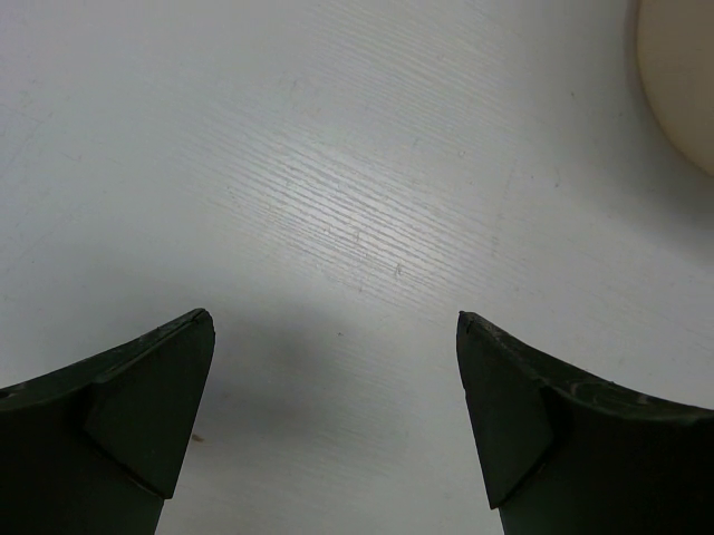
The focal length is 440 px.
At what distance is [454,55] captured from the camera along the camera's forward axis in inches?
10.59

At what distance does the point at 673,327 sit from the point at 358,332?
0.718 feet

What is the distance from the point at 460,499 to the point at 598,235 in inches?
7.60

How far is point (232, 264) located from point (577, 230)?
219 mm

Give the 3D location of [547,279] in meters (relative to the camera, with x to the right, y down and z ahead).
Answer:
(0.128, 0.005, 0.281)

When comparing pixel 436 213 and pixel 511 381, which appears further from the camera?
pixel 436 213

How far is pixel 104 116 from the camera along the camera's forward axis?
23.9 centimetres

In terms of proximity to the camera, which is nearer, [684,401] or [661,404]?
[661,404]

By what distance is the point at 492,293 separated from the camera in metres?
0.276

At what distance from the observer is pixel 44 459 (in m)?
0.068

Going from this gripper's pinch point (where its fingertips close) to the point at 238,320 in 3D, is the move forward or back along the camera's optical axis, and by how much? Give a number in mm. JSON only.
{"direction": "forward", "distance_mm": 103}

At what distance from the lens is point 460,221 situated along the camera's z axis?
0.891 ft

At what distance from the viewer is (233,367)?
0.829 ft

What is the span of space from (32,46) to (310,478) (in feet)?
0.944

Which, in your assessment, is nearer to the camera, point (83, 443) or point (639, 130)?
point (83, 443)

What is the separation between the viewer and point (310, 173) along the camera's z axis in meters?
0.257

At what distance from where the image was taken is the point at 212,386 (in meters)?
0.251

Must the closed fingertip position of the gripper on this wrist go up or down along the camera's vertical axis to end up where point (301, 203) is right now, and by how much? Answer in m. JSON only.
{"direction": "up", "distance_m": 0.057}

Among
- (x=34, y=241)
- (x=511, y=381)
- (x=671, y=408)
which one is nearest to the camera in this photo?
(x=671, y=408)

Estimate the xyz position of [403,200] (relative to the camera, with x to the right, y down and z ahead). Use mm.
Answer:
(33, -43, 266)

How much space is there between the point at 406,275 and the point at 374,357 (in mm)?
53

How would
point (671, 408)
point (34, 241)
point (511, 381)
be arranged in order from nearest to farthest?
point (671, 408)
point (511, 381)
point (34, 241)

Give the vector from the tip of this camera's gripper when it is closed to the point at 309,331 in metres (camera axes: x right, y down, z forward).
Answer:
(-0.018, 0.019, 0.109)

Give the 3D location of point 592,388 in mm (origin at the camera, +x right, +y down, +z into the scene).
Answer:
(46, 22, 81)

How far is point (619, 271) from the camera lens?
0.289 m

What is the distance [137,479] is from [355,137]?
0.699 feet

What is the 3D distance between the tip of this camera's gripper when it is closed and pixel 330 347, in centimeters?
11.5
